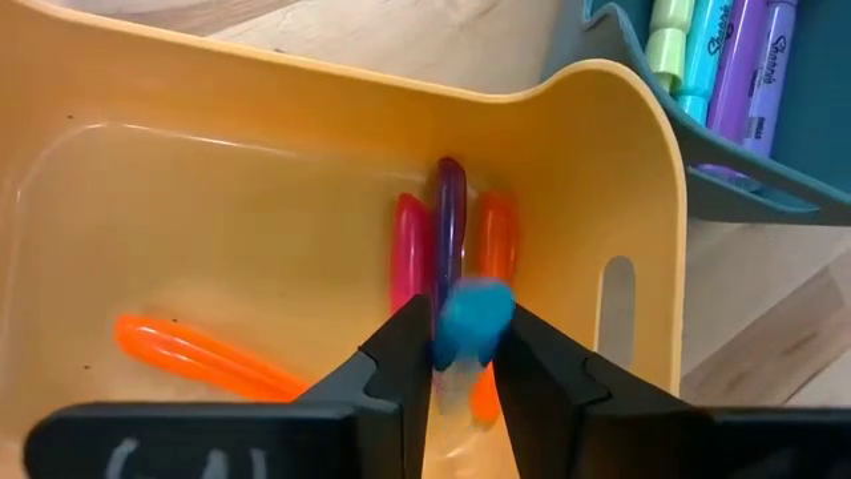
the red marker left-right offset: 1.7 centimeters left.
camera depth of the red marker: 16.0 centimeters.
